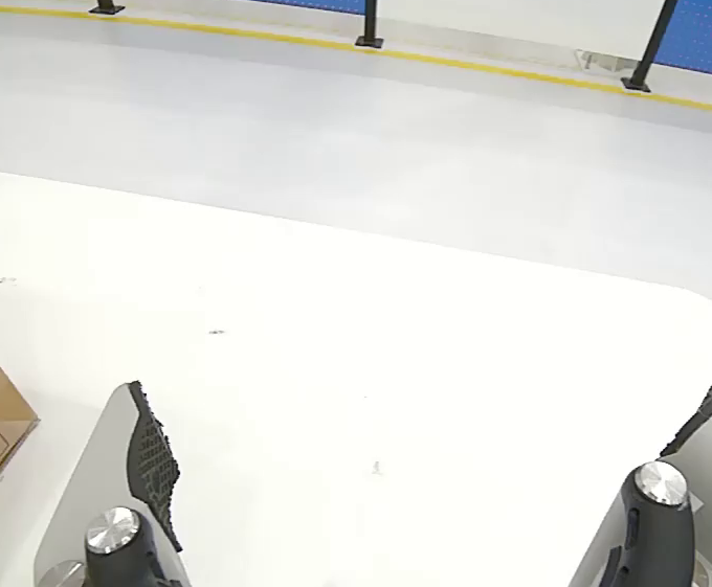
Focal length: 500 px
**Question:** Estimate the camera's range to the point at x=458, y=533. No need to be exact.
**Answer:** Approx. 28cm.

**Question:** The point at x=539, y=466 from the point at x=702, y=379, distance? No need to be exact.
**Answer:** Approx. 18cm.

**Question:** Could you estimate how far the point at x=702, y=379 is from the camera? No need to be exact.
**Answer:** Approx. 37cm.

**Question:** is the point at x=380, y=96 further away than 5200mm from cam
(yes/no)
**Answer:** No.

